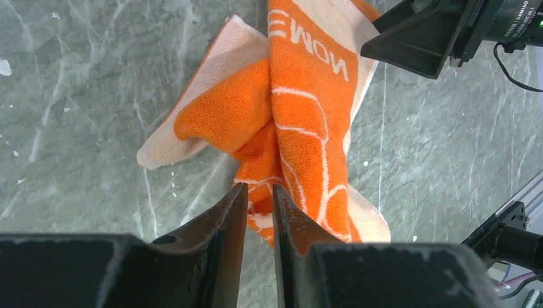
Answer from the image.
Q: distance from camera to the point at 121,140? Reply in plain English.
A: Relative to the camera, the point at 121,140 sits at a depth of 23.2 centimeters.
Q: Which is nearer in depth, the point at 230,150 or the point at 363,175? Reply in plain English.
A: Comparing how far the point at 230,150 and the point at 363,175 are from the camera, the nearer is the point at 230,150.
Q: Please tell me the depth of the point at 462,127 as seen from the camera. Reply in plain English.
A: Seen from the camera, the point at 462,127 lies at a depth of 44.7 centimeters.
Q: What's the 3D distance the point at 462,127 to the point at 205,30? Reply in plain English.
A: The Euclidean distance from the point at 462,127 to the point at 205,30 measures 42.6 centimeters.
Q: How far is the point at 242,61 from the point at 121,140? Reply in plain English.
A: The vector from the point at 242,61 to the point at 121,140 has a length of 13.1 centimeters.
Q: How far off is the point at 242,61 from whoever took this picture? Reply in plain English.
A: The depth at the point at 242,61 is 26.9 centimeters.
